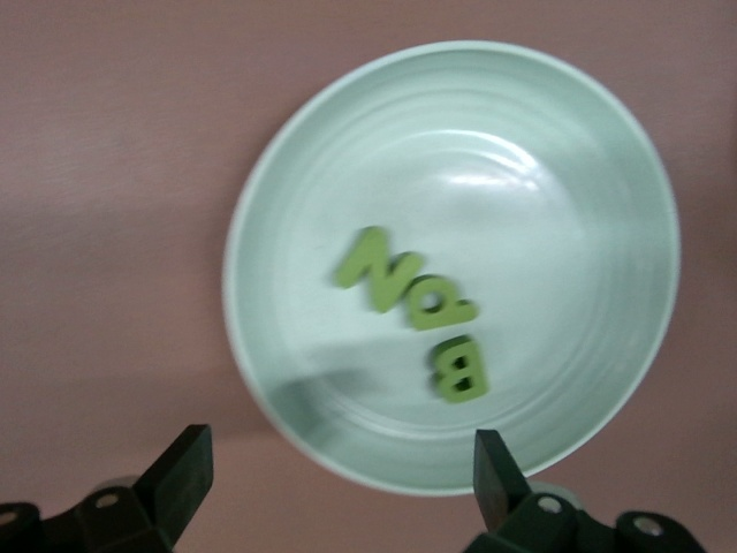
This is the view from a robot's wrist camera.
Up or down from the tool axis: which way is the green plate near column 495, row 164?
up

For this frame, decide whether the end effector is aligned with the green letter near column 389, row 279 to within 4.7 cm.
No.

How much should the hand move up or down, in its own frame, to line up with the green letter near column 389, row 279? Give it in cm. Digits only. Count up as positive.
6.0

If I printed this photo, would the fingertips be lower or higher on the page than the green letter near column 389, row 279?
Lower.

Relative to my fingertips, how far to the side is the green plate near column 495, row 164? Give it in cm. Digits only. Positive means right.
6.6

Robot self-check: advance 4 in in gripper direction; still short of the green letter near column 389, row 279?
No.

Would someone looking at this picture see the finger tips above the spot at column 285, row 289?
No.

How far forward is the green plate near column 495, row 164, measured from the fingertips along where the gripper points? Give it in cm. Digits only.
4.8

